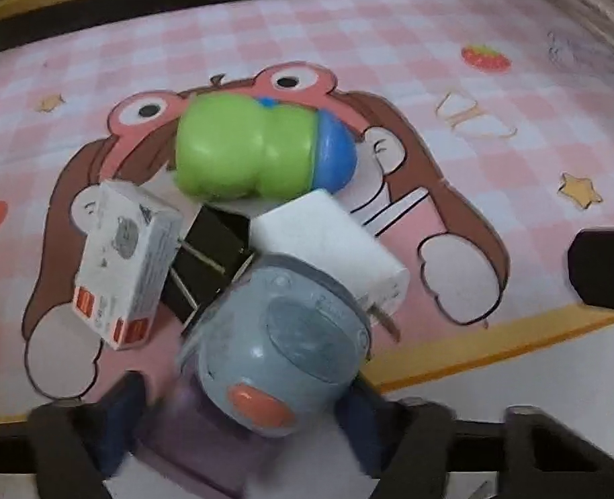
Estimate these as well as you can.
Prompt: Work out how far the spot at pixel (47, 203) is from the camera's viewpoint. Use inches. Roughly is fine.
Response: 9 inches

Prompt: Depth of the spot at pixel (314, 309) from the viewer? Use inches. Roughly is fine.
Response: 5 inches

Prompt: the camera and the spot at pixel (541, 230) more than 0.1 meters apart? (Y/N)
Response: Y

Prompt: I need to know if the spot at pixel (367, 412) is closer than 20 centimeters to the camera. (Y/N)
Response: Y

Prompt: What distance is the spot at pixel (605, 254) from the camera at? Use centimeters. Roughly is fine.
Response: 11 centimeters

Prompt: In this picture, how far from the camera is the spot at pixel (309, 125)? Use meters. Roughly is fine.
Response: 0.20 meters

